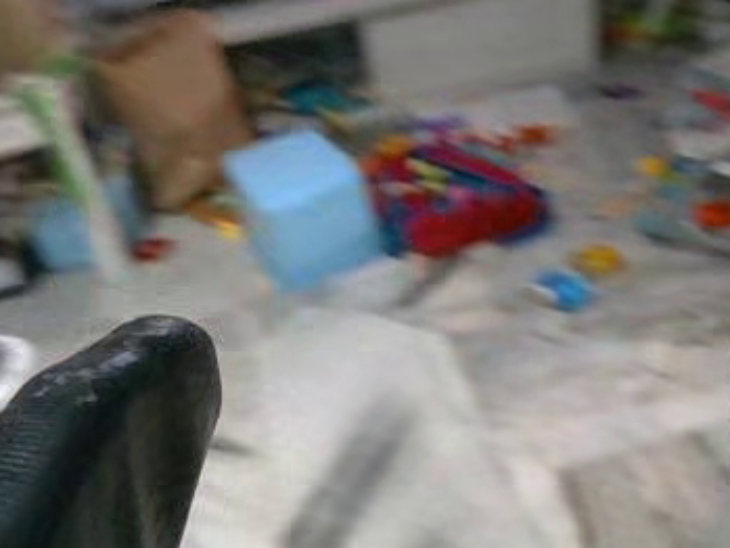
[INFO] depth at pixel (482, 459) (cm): 110.1
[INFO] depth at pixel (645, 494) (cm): 101.1
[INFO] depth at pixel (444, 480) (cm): 108.5
